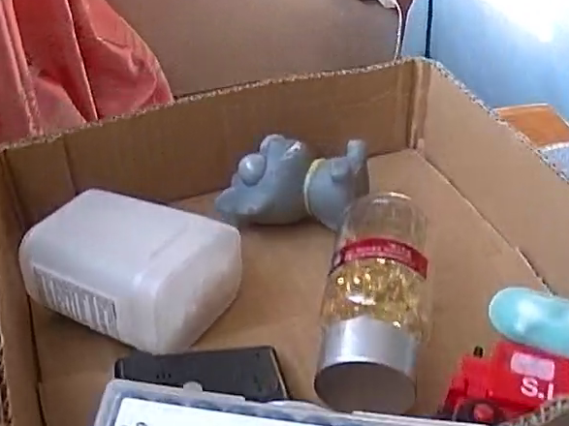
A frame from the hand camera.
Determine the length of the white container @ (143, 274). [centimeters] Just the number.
9.7

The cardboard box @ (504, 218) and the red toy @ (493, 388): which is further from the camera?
cardboard box

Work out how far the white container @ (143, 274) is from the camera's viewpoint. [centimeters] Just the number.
28.5

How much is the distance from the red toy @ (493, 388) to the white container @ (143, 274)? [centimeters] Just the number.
14.3

